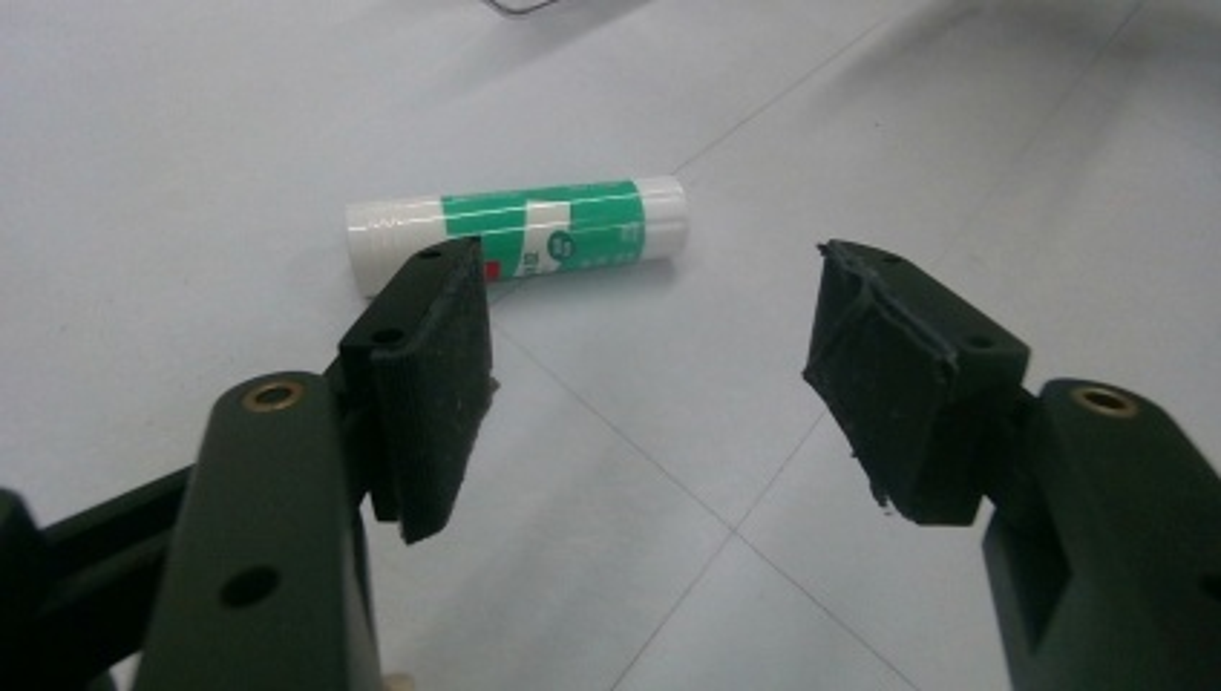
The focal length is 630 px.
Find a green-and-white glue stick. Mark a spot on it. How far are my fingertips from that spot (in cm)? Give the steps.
Where the fingertips would meet: at (638, 318), depth: about 10.8 cm
Green-and-white glue stick: at (603, 223), depth: about 17.9 cm
Forward = object depth - fingertip depth = 17.9 - 10.8 = 7.1 cm
Right of the fingertips: about -0.7 cm
Down from the fingertips: about -3.1 cm
Straight-line distance = sqrt(forward^2 + right^2 + down^2) = sqrt(7.1^2 + (-0.7)^2 + (-3.1)^2) = 7.8 cm
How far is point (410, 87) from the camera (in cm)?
23.5
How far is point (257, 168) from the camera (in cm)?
20.2
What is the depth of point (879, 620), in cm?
14.8
